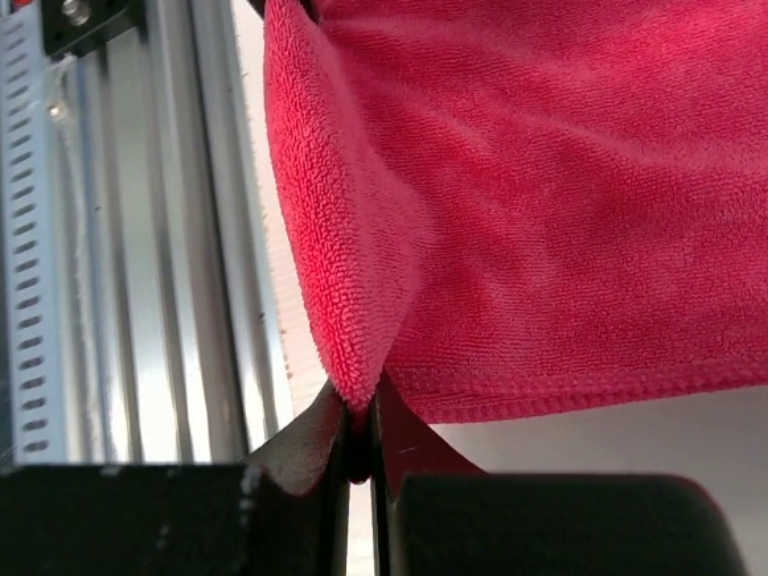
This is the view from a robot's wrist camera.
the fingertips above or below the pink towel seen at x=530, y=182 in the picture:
Below
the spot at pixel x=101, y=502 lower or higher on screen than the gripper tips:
Lower
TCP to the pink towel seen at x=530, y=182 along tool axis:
5.8 centimetres
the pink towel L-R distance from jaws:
Right: 5.6 centimetres
